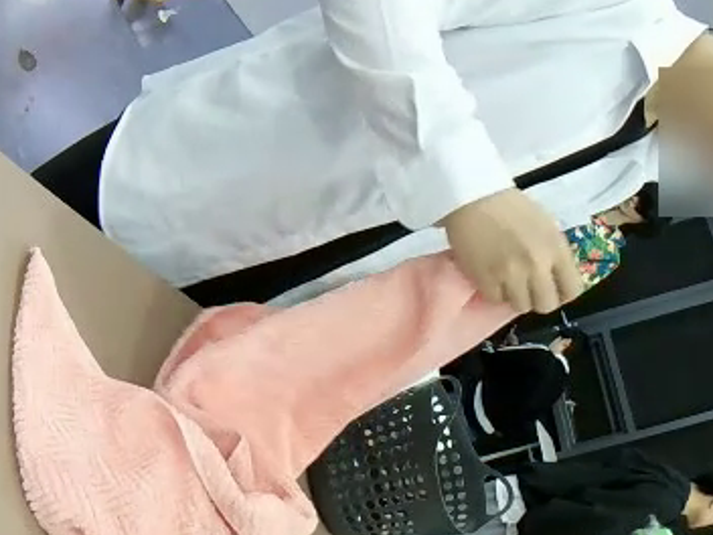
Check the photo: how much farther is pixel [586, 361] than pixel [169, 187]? Pixel [586, 361] is more remote from the camera than pixel [169, 187] by 419.4cm.
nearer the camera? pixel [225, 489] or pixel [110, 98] Between pixel [225, 489] and pixel [110, 98], the one closer to the camera is pixel [225, 489].
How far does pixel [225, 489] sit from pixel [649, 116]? The distance separating pixel [649, 116] and pixel [225, 489] is roughly 60.4cm.
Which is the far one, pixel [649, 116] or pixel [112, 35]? As for pixel [649, 116] and pixel [112, 35], the farther away is pixel [112, 35].
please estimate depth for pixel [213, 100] In this image, the depth of pixel [213, 100] is roughly 80.2cm.
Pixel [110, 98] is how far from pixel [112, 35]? The distance from pixel [112, 35] to pixel [110, 98] is 28.6cm.
